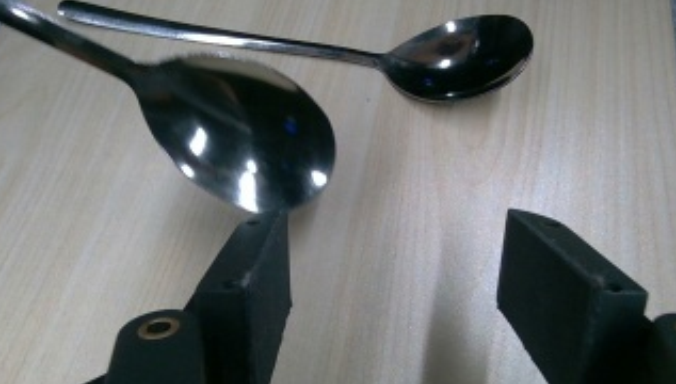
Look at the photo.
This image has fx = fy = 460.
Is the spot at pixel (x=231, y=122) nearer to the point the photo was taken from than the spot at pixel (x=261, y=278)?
No.
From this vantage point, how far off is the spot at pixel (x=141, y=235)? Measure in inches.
5.9
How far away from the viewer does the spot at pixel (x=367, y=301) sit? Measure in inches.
5.3
